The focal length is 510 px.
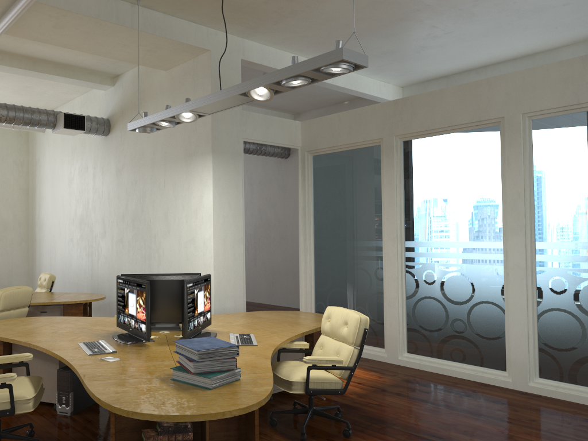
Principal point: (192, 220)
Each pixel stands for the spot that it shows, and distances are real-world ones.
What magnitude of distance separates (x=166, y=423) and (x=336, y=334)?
2053 millimetres

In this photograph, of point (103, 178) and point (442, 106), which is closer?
point (442, 106)

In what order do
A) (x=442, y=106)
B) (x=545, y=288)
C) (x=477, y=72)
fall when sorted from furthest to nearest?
(x=477, y=72) > (x=442, y=106) > (x=545, y=288)

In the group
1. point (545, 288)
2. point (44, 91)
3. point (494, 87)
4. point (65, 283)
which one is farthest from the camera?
point (65, 283)

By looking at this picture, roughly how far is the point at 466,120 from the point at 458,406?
124 inches

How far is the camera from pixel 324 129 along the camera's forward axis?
24.6ft

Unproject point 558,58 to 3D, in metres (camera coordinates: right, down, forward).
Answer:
(5.49, -2.42, 7.63)

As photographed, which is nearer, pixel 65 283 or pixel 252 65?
pixel 252 65

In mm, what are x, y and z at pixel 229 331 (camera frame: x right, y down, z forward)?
(362, 1079, 4969)

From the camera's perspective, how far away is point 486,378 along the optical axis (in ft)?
18.6

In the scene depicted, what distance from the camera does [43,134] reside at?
11.5 meters

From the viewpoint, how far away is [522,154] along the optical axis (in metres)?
5.42

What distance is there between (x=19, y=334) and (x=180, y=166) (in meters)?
3.40

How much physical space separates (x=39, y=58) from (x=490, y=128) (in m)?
6.29

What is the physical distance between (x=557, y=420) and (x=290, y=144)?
4.64 meters

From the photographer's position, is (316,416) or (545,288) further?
(545,288)

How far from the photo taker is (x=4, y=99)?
10192 millimetres

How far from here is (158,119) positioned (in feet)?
17.5

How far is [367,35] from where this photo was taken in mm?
7078

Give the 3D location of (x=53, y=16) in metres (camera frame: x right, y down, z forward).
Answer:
(-1.55, -2.28, 5.69)

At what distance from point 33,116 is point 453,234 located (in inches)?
248

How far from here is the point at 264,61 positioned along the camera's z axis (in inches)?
291

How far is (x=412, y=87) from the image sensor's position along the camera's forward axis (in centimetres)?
947
